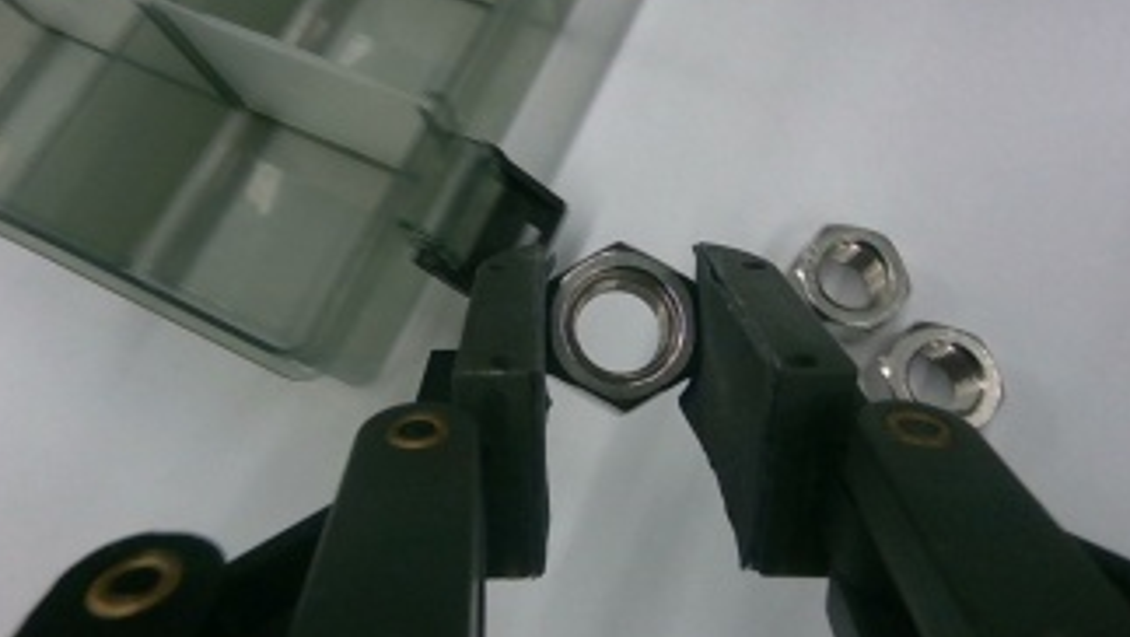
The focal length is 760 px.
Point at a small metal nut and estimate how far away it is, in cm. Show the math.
Location: (851, 246)
Opposite edges: (815, 238), (894, 317)
Size in the image = √((894 − 815)² + (317 − 238)²) = 112 px
Real size ≈ 2.1 cm
Depth = focal length × real size / size in the image = 760 × 2.1 / 112 = 14.2 cm
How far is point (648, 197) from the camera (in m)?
0.169
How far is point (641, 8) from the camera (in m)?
0.185
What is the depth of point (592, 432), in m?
0.154
